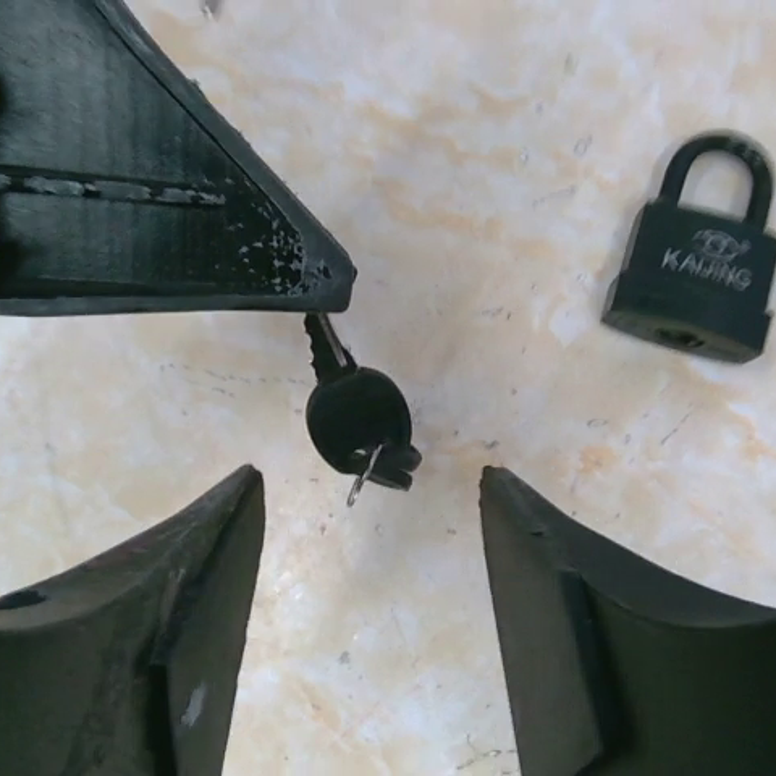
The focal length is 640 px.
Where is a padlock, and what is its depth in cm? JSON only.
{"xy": [689, 291], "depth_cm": 22.7}
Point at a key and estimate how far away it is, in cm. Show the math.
Location: (358, 413)
Edges: (306, 416), (398, 390)
Size in the image = √((398 - 306)² + (416 - 390)²) = 96 px
Actual size ≈ 2.4 cm
Distance from the camera = focal length · actual size / size in the image = 640 · 2.4 / 96 = 16.0 cm
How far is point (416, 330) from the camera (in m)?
0.261
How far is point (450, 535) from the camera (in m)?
0.250
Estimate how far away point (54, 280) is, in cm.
12.4
